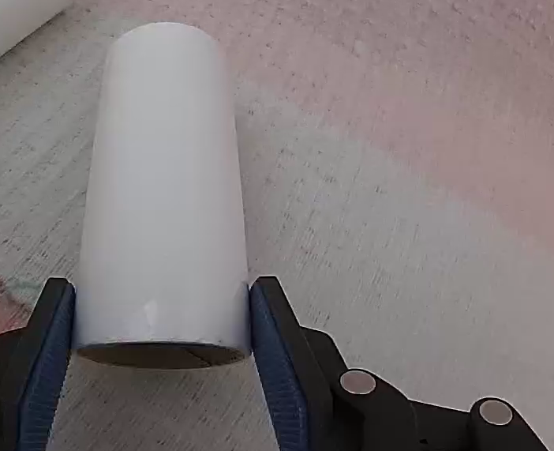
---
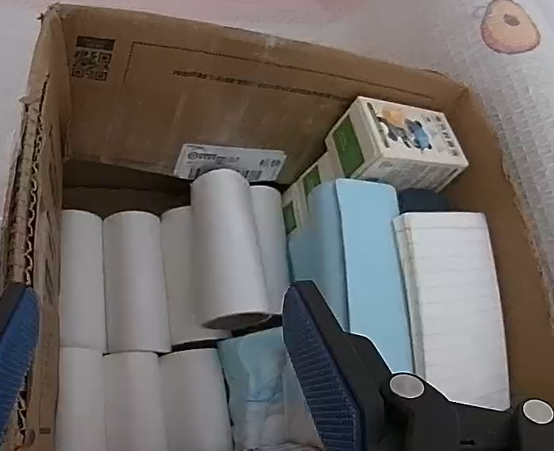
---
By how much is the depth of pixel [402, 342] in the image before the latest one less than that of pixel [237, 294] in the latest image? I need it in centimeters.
14.4 cm
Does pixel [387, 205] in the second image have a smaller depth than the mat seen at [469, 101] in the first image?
No
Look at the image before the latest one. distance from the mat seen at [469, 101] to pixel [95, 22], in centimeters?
19.4 cm
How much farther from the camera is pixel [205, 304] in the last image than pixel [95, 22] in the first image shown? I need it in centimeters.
12.0 cm
